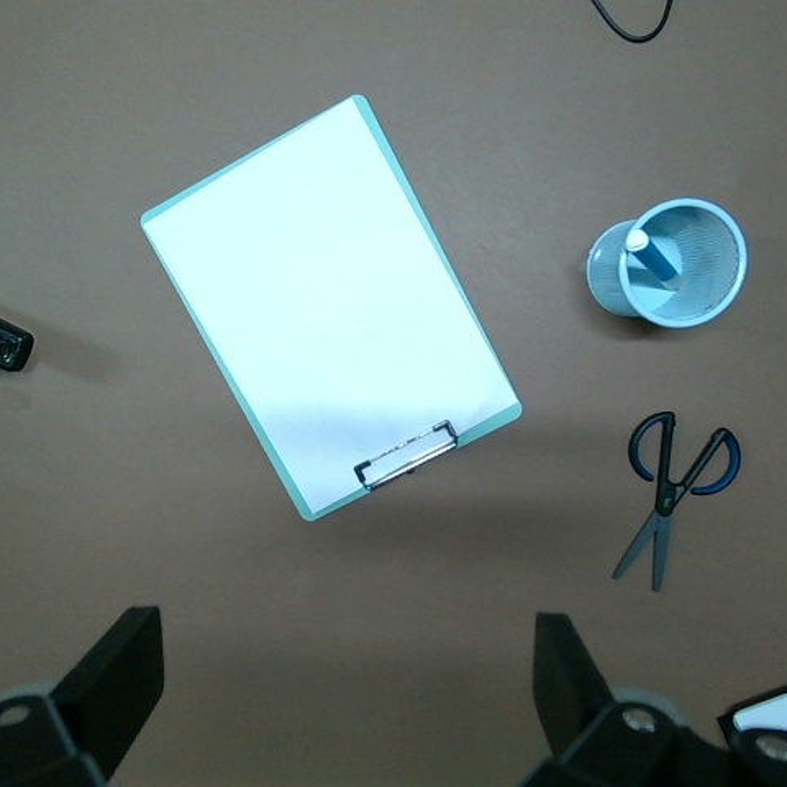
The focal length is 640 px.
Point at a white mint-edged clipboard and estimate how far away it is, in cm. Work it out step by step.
Position in the image: (305, 263)
Edge pixels: (249, 155), (411, 470)
Apparent size = √((411 - 249)² + (470 - 155)²) = 354 px
True size ≈ 30.6 cm
Depth = focal length × true size / apparent size = 640 × 30.6 / 354 = 55.3 cm
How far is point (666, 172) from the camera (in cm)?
52.9
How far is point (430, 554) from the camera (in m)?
0.580
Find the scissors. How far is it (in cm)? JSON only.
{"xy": [671, 491], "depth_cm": 55.7}
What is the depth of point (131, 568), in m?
0.594
